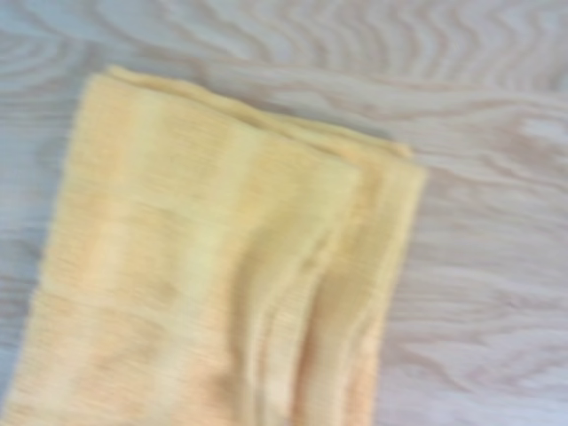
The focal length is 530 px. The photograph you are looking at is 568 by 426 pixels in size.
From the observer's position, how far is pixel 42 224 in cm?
26.8

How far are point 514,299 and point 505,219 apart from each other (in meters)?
0.041

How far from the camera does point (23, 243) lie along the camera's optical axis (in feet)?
0.877

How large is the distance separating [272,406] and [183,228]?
0.093 meters

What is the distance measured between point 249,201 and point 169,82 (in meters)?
0.072

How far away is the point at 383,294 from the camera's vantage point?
0.851ft

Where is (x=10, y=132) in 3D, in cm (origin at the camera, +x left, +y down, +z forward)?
(14.2, -4.2, 27.1)

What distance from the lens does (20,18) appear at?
275 mm

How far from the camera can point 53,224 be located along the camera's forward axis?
0.250 meters

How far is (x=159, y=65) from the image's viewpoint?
0.902 feet

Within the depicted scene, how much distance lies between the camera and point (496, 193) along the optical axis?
0.276 metres

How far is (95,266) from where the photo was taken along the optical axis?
0.818 ft

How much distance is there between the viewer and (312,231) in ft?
0.835

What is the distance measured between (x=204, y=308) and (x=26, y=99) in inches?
5.53

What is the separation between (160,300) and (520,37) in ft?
0.746

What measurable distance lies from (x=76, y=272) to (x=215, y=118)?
9.7 centimetres

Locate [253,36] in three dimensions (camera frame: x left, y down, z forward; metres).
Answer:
(0.020, -0.093, 0.278)

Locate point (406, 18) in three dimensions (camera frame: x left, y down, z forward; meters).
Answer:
(-0.060, -0.104, 0.281)
